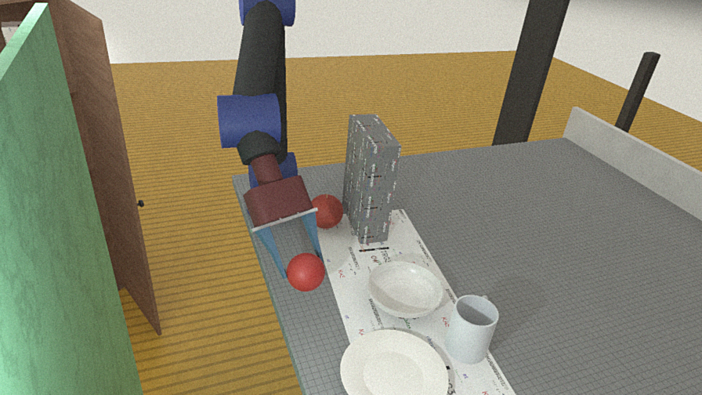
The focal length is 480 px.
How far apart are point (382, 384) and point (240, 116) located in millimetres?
491

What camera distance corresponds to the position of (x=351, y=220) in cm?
111.6

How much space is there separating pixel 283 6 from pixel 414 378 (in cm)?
70.9

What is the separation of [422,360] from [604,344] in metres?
0.348

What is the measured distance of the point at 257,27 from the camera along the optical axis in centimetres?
88.2

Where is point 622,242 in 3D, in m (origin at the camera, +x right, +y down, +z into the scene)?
(0.648, 0.107, 1.148)

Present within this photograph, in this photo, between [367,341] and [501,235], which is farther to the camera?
[501,235]

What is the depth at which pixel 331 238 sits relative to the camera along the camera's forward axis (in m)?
1.071

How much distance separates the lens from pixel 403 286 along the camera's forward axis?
3.124ft

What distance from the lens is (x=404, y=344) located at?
0.821 metres

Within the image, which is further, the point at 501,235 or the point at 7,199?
the point at 501,235

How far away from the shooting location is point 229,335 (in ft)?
6.614

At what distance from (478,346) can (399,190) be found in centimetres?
55.8

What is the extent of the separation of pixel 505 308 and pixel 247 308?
57.68 inches

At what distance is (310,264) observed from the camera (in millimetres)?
796

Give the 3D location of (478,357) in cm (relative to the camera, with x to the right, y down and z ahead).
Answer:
(21.3, 26.8, 80.3)

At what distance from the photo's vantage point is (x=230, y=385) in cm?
181.3

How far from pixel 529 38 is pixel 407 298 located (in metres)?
2.050

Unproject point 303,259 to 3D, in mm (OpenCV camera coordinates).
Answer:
(-79, 103, 799)

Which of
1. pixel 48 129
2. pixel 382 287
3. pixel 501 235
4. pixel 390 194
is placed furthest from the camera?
pixel 501 235

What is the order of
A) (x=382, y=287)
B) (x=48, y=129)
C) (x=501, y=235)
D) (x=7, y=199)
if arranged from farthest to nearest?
(x=501, y=235), (x=382, y=287), (x=48, y=129), (x=7, y=199)

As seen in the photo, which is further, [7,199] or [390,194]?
[390,194]

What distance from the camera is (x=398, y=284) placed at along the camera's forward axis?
0.955 m
